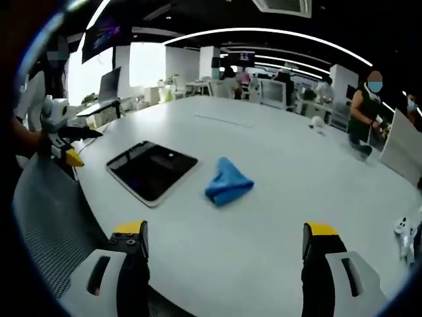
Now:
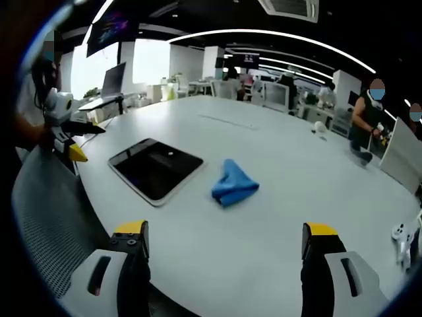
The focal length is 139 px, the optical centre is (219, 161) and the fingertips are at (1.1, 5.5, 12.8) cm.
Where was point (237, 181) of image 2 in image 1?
[231, 180]
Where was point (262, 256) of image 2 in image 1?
[258, 255]
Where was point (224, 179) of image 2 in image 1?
[218, 178]
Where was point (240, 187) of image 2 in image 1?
[234, 185]
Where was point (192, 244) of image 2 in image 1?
[188, 243]
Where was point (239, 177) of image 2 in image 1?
[233, 176]
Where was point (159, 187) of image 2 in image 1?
[157, 189]
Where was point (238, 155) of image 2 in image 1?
[233, 153]
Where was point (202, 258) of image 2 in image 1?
[197, 257]
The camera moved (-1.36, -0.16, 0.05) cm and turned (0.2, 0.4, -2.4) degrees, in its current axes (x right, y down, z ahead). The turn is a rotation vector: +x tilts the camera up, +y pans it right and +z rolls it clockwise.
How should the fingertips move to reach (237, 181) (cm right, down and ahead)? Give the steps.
Match in image 1: (231, 180)
Lens distortion: small
With the camera's turn undone = (231, 180) rotated by (-0.2, -0.4, 2.4) degrees = (229, 181)
Shift in x = 229 - 237 = -8 px, too small to triangulate
Estimated depth: about 25.1 cm
Right of the camera = (x - centre x) * depth / focal length = (237 - 219) * 25.1 / 139 = 3.3 cm
Down from the camera = (y - centre y) * depth / focal length = (181 - 161) * 25.1 / 139 = 3.6 cm
Offset = (right, down, depth) - fingertips = (3.3, 3.6, 25.1) - (1.1, 5.5, 12.8) = (2.2, -1.9, 12.3) cm
If I closed now, would that point be between the fingertips? no
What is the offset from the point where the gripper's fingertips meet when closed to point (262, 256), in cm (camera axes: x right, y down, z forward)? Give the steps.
Match in image 1: (258, 255)
Lens distortion: too large to triangulate
Estimated depth: about 15.7 cm
Right of the camera: about 6.0 cm
Down from the camera: about 13.4 cm
Offset = (right, down, depth) - fingertips = (6.0, 13.4, 15.7) - (1.1, 5.5, 12.8) = (4.9, 7.9, 2.9) cm
If I closed now, would that point be between the fingertips? no
